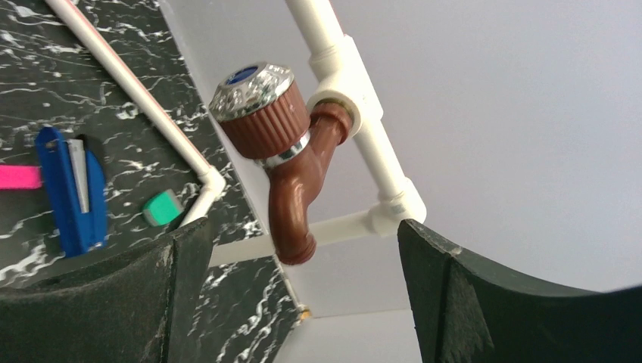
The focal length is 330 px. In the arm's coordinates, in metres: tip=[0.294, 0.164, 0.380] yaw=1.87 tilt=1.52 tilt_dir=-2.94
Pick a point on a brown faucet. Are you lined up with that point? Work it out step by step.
Brown faucet: pixel (291, 162)
Going straight down, the gripper lands at: (294, 226)
Error right in the picture ≈ -0.015 m
Error up in the picture ≈ 0.025 m
Picture right, in the arm's axes = (cos(yaw), sin(yaw)) = (cos(1.87), sin(1.87)) = (-0.295, 0.956)
Picture up, in the arm's axes = (-sin(yaw), cos(yaw)) = (-0.956, -0.295)
Move = error right × picture right + error up × picture up = -0.015 × (-0.295, 0.956) + 0.025 × (-0.956, -0.295) = (-0.019, -0.022) m
Target = tip + move = (0.294, 0.164) + (-0.019, -0.022) = (0.275, 0.142) m
Length of the move = √((-0.019)² + (-0.022)²) = 0.029 m
Lined up (within 0.02 m)? 0.029 ≥ 0.02, so no
